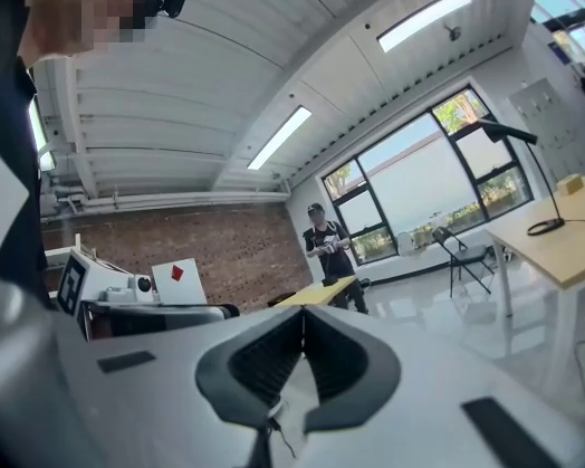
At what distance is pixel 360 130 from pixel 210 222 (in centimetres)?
315.2

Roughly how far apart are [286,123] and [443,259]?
117.53 inches

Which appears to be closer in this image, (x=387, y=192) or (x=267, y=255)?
(x=387, y=192)

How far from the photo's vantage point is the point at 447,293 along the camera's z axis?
149.2 cm

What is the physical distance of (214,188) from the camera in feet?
9.234

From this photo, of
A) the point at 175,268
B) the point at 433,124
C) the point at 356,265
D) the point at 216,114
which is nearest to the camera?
the point at 216,114

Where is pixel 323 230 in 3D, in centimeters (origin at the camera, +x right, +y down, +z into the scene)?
(35.3, -3.6, 192.3)

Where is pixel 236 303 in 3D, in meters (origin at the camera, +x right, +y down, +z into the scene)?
(-0.953, 1.170, 2.717)

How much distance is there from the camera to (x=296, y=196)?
399.2 cm

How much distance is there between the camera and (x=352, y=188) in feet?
10.806

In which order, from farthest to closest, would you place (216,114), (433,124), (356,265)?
(356,265) > (433,124) > (216,114)

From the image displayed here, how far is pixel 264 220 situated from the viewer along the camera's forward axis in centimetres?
363.5

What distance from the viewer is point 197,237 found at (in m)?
2.635

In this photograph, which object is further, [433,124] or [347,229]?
[347,229]

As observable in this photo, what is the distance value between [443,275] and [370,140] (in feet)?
8.495

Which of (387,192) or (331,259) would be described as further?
(387,192)

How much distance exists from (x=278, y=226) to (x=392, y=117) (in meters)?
3.145

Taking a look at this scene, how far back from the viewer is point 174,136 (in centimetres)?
162.6

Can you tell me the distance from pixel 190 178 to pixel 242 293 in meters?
2.149

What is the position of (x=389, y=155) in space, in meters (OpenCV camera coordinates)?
(1.806, -1.455, 2.685)

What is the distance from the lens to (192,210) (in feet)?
8.898

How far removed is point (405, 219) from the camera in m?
2.692

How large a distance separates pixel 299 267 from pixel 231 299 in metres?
1.690
